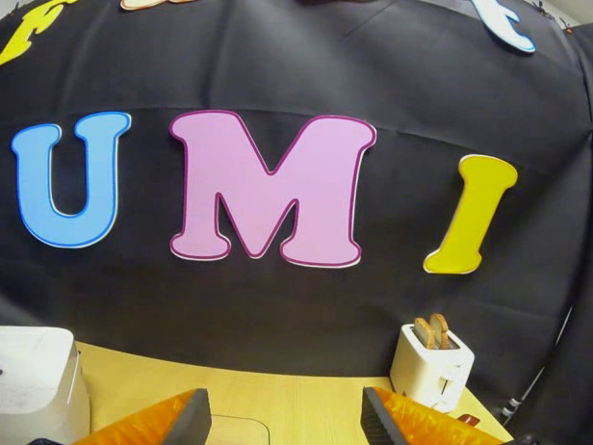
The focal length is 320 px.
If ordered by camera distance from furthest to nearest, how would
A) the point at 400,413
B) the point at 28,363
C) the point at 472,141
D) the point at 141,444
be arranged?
1. the point at 472,141
2. the point at 28,363
3. the point at 400,413
4. the point at 141,444

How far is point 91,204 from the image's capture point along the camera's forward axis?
1.713 feet

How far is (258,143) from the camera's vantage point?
0.539 metres

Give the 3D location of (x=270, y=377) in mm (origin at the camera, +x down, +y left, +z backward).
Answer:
(424, 59, -665)

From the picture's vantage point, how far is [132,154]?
1.714 ft

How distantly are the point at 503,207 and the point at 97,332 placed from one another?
1042mm

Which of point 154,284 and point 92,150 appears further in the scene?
point 154,284

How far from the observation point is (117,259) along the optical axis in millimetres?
567

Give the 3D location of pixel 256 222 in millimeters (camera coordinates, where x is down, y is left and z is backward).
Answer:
(0, 72, -562)

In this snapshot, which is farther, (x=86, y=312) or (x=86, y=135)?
(x=86, y=312)

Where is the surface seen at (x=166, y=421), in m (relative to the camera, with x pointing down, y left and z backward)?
(0.088, 0.052, -0.091)

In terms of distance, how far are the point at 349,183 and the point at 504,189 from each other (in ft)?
1.211

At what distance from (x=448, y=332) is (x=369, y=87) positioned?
2.040ft

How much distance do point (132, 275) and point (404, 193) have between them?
23.18 inches

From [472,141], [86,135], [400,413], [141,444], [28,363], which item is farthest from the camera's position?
[472,141]

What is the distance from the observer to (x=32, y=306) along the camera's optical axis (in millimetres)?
571

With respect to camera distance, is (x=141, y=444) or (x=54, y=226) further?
(x=54, y=226)

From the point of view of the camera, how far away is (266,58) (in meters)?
0.514

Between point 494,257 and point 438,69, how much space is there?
487mm

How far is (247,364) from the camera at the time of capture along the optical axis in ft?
2.171

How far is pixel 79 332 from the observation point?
620mm

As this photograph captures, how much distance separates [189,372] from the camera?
2.093 ft

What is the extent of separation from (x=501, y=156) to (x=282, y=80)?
491 millimetres
